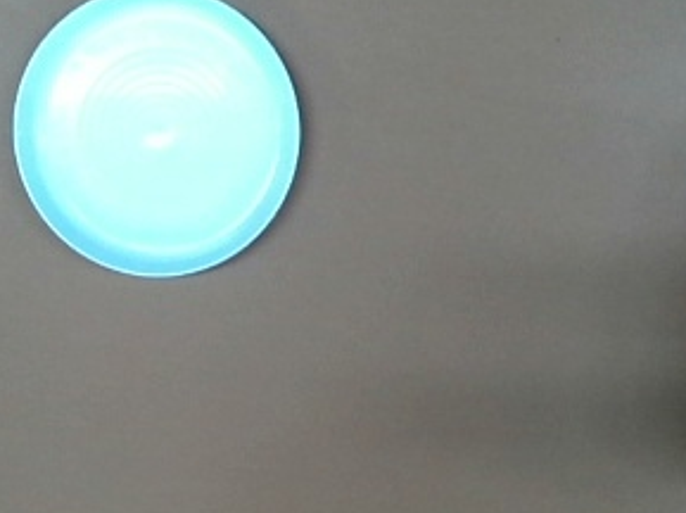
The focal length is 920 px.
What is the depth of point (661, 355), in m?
0.61
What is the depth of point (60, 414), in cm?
63.8
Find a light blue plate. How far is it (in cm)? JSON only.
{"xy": [157, 127], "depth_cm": 59.9}
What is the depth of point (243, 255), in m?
0.62
